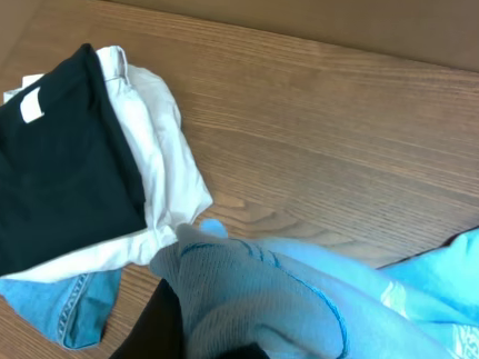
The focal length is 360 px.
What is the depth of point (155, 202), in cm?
39.8
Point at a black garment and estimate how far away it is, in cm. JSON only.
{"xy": [60, 199], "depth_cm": 37.4}
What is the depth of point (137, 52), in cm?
57.0
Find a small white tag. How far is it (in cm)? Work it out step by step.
Position in the image: (30, 108)
Edges: (29, 92), (33, 120)
Size in pixels = √((33 − 29)² + (120 − 92)²) = 28 px
Actual size ≈ 3.2 cm
Distance from the camera = focal length × actual size / size in pixels = 360 × 3.2 / 28 = 41.1 cm
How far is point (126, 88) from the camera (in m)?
0.423
